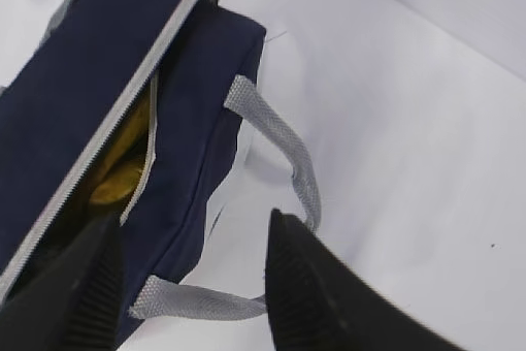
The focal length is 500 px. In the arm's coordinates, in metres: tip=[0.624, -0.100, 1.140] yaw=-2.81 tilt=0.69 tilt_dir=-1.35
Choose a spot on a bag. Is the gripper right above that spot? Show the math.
Bag: pixel (119, 119)
Spot straight below the gripper: (162, 263)
Gap right in the image ≈ -0.023 m
Gap up in the image ≈ 0.070 m
Image right, in the arm's axes = (cos(yaw), sin(yaw)) = (cos(-2.81), sin(-2.81)) = (-0.946, -0.326)
Image up, in the arm's axes = (-sin(yaw), cos(yaw)) = (0.326, -0.946)
Move = gap right · image right + gap up · image up = -0.023 · (-0.946, -0.326) + 0.070 · (0.326, -0.946) = (0.045, -0.059) m
Target = tip + move = (0.624, -0.100) + (0.045, -0.059) = (0.669, -0.159) m
Length of the move = √(0.045² + (-0.059)²) = 0.074 m
Lined up (within 0.02 m)? 0.074 ≥ 0.02, so no
